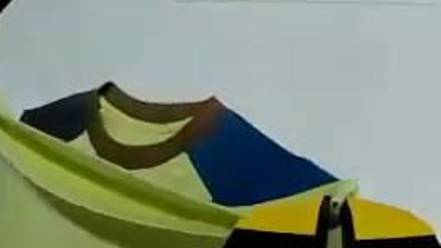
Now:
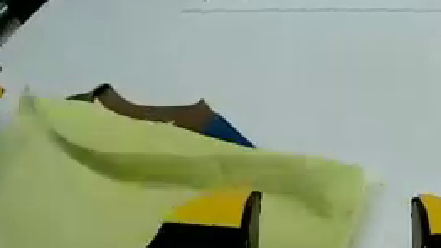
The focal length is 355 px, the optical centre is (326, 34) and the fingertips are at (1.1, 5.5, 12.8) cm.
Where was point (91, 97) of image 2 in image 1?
[96, 95]
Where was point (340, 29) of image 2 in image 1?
[330, 22]
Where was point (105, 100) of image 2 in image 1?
[111, 99]
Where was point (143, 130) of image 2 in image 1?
[157, 131]
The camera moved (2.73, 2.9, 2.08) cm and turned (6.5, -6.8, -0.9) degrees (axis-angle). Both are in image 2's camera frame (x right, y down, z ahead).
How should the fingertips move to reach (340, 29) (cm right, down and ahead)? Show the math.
In image 1: (330, 22)
Lens distortion: small
Corrected for the turn = (330, 22) rotated by (-6.5, 6.8, 0.9) degrees = (372, 63)
Parallax in y = 63 - 29 = 34 px
Pixels from centre = 63 - 34 = 29 px
Depth = (focal length · move down - pixels from centre · move ahead) / parallax = (355 · 2.9 - 29 · 2.08) / 34 = (1029.5 - 60.32) / 34 = 969.18 / 34 = 28.5 cm
Right of the camera = (x - centre x) · depth / focal length = (340 - 326) · 28.5 / 355 = 1.1 cm
Down from the camera = (y - centre y) · depth / focal length = (29 - 34) · 28.5 / 355 = -0.4 cm
From the fingertips = (right, down, depth) - fingertips = (1.1, -0.4, 28.5) - (1.1, 5.5, 12.8) = (0.0, -5.9, 15.7) cm
Between the fingers? no
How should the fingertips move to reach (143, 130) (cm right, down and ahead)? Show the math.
In image 1: (157, 131)
Lens distortion: large, but it has little effect on this depth
Corrected for the turn = (157, 131) rotated by (-6.5, 6.8, 0.9) degrees = (199, 168)
Parallax in x = 199 - 143 = 56 px
Pixels from centre = 199 - 326 = -127 px
Depth = (focal length · move right - pixels from centre · move ahead) / parallax = (355 · 2.73 - (-127) · 2.08) / 56 = (969.15 - (-264.16)) / 56 = 1233.31 / 56 = 22.0 cm
Right of the camera ≈ -12.9 cm
Down from the camera ≈ 6.8 cm
From the fingertips = (right, down, depth) - fingertips = (-12.9, 6.8, 22.0) - (1.1, 5.5, 12.8) = (-14.0, 1.3, 9.2) cm
Between the fingers? no
